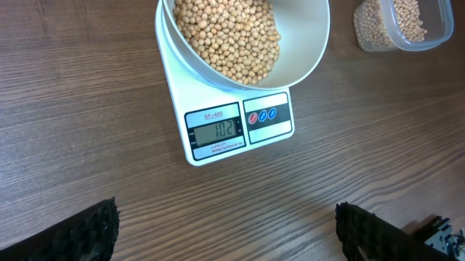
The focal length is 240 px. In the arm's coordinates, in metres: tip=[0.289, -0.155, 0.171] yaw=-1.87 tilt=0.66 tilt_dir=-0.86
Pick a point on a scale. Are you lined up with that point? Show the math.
Scale: pixel (233, 120)
Where the gripper would land if lowered vertically: (170, 173)
Gap right in the picture ≈ 0.069 m
Gap up in the picture ≈ 0.062 m
Picture right, in the arm's axes = (cos(yaw), sin(yaw)) = (cos(-1.87), sin(-1.87)) = (-0.295, -0.956)
Picture up, in the arm's axes = (-sin(yaw), cos(yaw)) = (0.956, -0.295)
Move = gap right × picture right + gap up × picture up = 0.069 × (-0.295, -0.956) + 0.062 × (0.956, -0.295) = (0.039, -0.084) m
New position = tip + move = (0.289, -0.155) + (0.039, -0.084) = (0.328, -0.239) m
Distance to move = √(0.039² + (-0.084)²) = 0.093 m
Lined up (within 0.02 m)? 0.093 ≥ 0.02, so no
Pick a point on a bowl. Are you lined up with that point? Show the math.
Bowl: pixel (301, 14)
Where the gripper would land if lowered vertically: (170, 173)
Gap right in the picture ≈ 0.125 m
Gap up in the picture ≈ 0.177 m
Picture right, in the arm's axes = (cos(yaw), sin(yaw)) = (cos(-1.87), sin(-1.87)) = (-0.295, -0.956)
Picture up, in the arm's axes = (-sin(yaw), cos(yaw)) = (0.956, -0.295)
Move = gap right × picture right + gap up × picture up = 0.125 × (-0.295, -0.956) + 0.177 × (0.956, -0.295) = (0.132, -0.172) m
New position = tip + move = (0.289, -0.155) + (0.132, -0.172) = (0.421, -0.327) m
Distance to move = √(0.132² + (-0.172)²) = 0.217 m
Lined up (within 0.02 m)? 0.217 ≥ 0.02, so no
